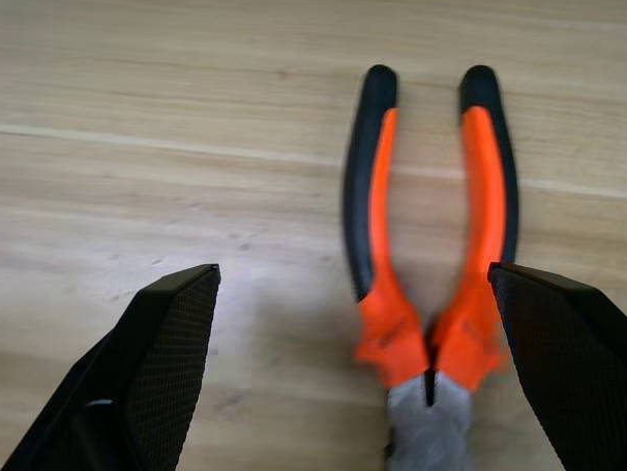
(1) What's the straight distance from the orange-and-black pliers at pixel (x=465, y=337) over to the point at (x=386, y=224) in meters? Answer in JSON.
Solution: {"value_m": 0.049}
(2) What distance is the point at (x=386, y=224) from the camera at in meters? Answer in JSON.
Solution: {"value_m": 0.153}
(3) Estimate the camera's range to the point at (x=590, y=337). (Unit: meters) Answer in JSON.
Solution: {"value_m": 0.066}
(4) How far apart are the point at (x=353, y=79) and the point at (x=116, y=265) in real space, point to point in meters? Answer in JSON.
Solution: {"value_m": 0.119}
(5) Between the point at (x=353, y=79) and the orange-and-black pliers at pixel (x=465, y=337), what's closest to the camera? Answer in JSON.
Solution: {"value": "orange-and-black pliers at pixel (x=465, y=337)"}
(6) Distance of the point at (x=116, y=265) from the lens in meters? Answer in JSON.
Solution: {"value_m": 0.155}
